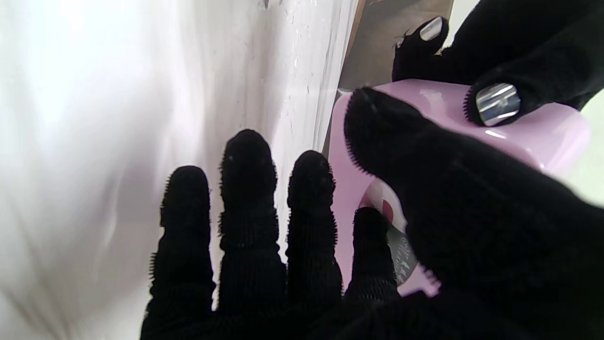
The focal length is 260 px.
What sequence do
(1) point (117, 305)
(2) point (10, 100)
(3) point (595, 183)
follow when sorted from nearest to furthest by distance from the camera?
(2) point (10, 100)
(1) point (117, 305)
(3) point (595, 183)

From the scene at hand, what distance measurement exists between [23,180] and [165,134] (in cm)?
6.3

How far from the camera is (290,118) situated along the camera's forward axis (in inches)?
12.95

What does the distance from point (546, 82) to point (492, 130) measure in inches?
1.17

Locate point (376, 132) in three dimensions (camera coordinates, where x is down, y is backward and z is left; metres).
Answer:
(-0.010, -0.068, -0.020)

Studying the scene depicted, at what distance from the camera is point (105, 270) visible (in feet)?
0.40

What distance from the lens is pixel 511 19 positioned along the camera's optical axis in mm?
145

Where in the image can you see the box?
(542, 137)

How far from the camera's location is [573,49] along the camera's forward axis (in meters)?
0.11

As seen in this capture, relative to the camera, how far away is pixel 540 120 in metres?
0.11

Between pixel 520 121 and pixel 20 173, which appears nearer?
pixel 20 173

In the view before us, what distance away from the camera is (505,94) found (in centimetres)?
10.7

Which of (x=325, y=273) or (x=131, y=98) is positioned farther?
(x=131, y=98)

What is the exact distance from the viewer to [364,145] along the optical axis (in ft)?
0.23

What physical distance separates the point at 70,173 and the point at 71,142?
0.040 feet

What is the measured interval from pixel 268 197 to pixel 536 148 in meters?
0.11

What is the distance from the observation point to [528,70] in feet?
0.36

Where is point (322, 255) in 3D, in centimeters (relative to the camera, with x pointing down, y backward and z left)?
(3.3, -10.0, -0.8)
